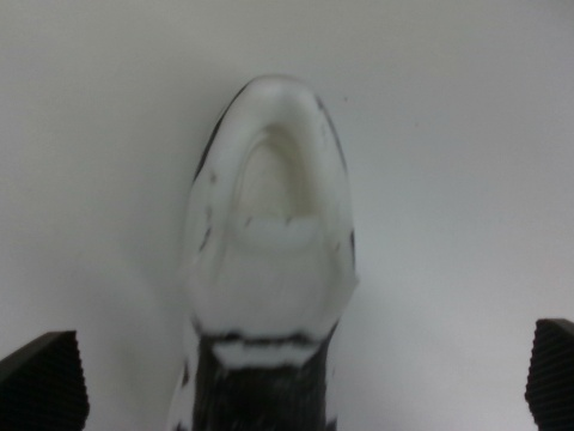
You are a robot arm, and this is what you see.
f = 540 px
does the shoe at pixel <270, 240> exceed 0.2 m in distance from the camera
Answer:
no
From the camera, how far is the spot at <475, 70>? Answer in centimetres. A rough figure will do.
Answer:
Roughly 21 cm from the viewpoint.
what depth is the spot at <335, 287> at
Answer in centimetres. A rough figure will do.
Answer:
Roughly 15 cm.
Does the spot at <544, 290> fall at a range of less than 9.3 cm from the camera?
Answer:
no
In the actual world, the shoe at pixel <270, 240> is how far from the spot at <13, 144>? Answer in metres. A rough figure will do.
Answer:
I'd say 0.11 m.
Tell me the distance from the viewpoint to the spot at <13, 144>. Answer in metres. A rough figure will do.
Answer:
It's about 0.19 m away.
